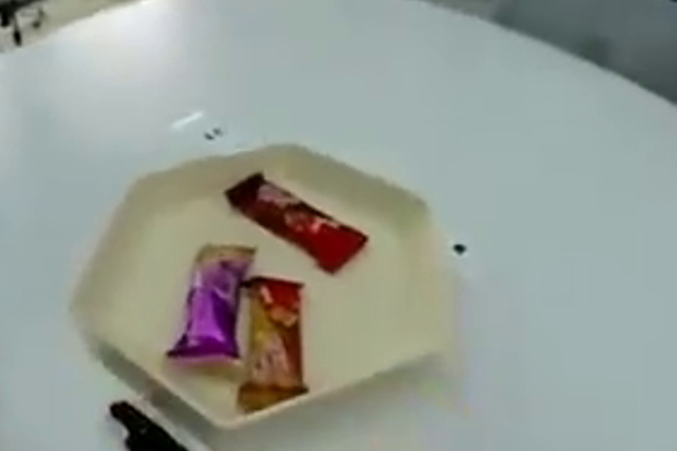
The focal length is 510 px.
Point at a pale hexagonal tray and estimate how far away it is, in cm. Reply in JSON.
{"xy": [378, 315], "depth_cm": 28.0}
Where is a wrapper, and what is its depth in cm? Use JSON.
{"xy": [212, 303], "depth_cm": 26.2}
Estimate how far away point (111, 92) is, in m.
0.483
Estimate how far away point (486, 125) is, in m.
0.455
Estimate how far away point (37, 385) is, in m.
0.247
